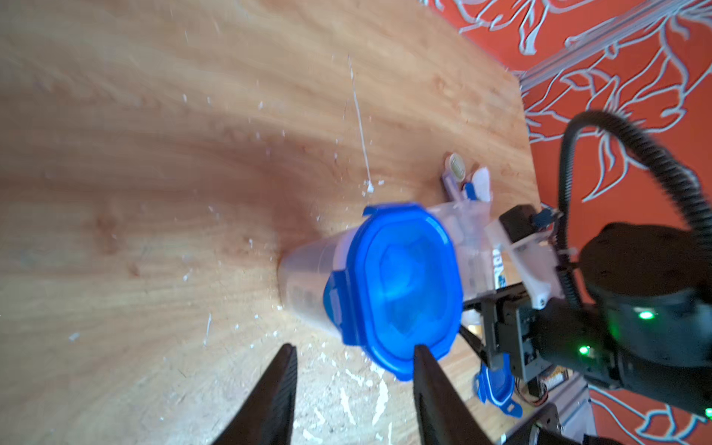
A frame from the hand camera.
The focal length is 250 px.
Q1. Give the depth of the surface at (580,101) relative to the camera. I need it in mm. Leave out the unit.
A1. 634

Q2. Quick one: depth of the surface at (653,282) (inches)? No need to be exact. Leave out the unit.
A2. 6

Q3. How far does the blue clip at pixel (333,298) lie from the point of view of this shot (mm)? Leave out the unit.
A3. 133

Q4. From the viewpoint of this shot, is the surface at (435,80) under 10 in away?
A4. no

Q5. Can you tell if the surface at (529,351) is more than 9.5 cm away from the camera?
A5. yes

